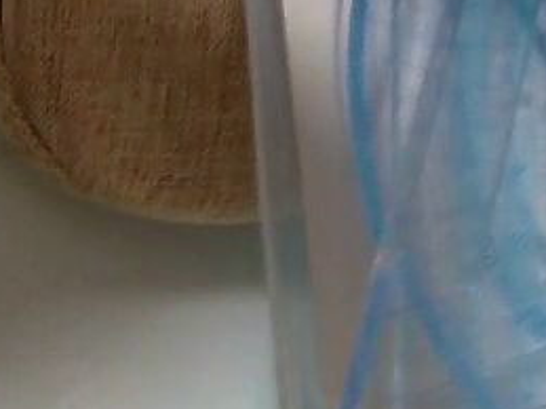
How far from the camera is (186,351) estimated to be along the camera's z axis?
0.527 feet

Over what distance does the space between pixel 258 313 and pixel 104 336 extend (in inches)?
1.43

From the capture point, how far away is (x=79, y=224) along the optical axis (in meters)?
0.14

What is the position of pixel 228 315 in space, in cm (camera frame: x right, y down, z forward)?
(-0.9, 2.2, 16.8)

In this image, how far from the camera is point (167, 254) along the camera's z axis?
0.16 m

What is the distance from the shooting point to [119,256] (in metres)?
0.15

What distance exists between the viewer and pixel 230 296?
0.17 meters

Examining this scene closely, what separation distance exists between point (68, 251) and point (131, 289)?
0.048 ft

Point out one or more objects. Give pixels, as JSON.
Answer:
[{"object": "flat clear packet", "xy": [466, 135]}]

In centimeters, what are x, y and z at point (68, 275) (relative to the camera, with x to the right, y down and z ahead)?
(-3.5, 1.2, 14.4)

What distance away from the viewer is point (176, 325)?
15.9 centimetres

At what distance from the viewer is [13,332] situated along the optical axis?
13.7 centimetres

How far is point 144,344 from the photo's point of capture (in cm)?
15.4
